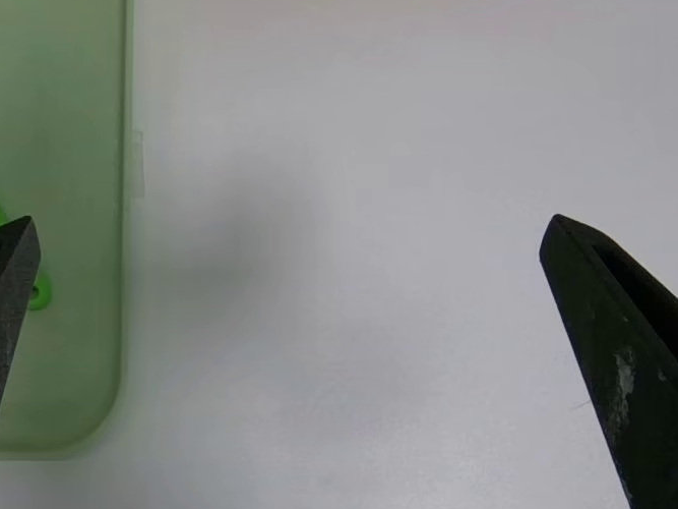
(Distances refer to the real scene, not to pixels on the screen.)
d(the spot at pixel (370, 379), the spot at pixel (437, 457)):
4.2 cm.
the spot at pixel (246, 51) distance from viewpoint:
30.3 cm.
depth to the spot at pixel (447, 312):
29.6 cm.
depth at the spot at pixel (370, 379):
28.6 cm.
measured depth of the spot at pixel (437, 457):
28.5 cm.
the spot at pixel (50, 401) distance from viewpoint:
26.3 cm.
distance camera to the spot at pixel (443, 268):
29.9 cm.
